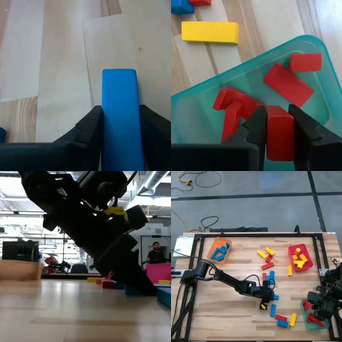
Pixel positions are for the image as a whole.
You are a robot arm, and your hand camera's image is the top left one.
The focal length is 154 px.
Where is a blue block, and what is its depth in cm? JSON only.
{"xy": [119, 111], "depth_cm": 9.3}
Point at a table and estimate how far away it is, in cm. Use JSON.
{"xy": [49, 57], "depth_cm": 13.9}
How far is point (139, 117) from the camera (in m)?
0.094
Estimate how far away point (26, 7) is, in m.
0.171
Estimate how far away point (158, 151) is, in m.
0.072
